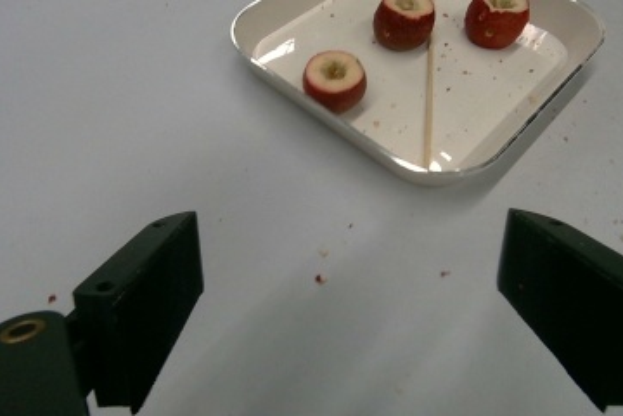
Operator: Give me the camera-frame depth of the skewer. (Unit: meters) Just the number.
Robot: 0.184
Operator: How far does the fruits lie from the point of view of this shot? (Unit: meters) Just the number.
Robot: 0.168
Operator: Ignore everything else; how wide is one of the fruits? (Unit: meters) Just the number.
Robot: 0.030
